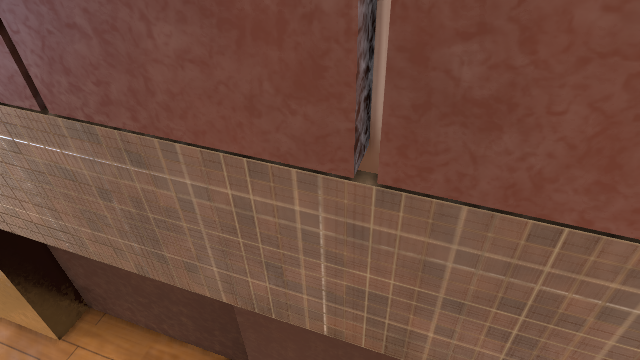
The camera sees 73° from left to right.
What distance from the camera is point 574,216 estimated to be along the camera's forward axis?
2.508 ft

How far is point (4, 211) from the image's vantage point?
1.619m

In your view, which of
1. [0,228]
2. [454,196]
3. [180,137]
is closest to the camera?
[454,196]

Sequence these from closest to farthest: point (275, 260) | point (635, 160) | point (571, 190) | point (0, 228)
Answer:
point (635, 160) → point (571, 190) → point (275, 260) → point (0, 228)

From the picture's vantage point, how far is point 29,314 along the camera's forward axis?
223.8 cm

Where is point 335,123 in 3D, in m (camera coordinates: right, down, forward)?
(0.029, -0.107, 0.819)

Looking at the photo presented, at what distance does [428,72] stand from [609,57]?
24.3 cm

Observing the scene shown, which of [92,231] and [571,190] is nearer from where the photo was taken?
[571,190]

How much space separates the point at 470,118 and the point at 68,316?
2.480 metres

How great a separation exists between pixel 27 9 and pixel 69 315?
1992 millimetres

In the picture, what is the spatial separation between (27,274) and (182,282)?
112.2 cm

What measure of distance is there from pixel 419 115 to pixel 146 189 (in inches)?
31.36

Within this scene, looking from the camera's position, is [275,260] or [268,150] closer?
[268,150]

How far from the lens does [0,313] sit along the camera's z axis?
2.433m

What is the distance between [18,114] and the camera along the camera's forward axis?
1.176 metres

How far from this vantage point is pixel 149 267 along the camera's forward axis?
4.885 ft

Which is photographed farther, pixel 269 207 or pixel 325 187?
pixel 269 207

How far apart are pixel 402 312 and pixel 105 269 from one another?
1571 mm

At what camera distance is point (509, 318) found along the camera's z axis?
99.8 cm

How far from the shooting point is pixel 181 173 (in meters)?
1.087

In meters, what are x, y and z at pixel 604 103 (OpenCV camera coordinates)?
(0.411, -0.111, 0.626)

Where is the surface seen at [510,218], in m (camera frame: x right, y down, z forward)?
(0.359, 0.073, 0.816)

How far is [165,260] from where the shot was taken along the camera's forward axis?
1415 mm
